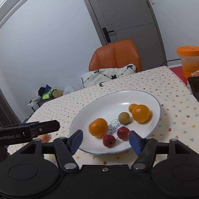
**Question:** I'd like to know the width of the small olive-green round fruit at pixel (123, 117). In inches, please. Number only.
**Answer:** 1.1

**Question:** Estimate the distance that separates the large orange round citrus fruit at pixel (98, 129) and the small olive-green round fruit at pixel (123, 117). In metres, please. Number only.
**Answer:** 0.060

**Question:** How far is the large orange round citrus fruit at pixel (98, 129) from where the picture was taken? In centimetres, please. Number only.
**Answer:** 23.2

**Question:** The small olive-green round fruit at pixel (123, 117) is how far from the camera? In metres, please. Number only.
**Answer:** 0.250

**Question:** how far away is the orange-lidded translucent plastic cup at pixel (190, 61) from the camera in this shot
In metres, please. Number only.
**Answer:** 0.290

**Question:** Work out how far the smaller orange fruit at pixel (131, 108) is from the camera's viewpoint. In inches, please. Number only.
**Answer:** 10.5

